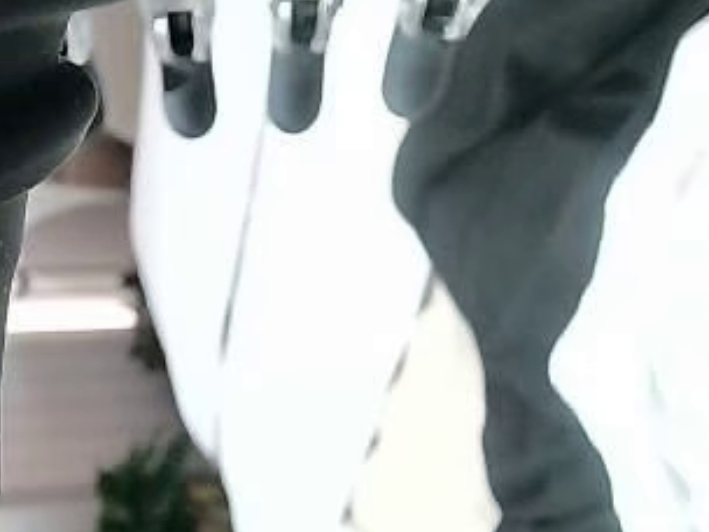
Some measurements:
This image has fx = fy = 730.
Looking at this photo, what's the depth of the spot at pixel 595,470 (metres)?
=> 0.45 m
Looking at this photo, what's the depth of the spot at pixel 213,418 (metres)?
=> 1.06 m
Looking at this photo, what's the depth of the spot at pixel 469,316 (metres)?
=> 0.54 m
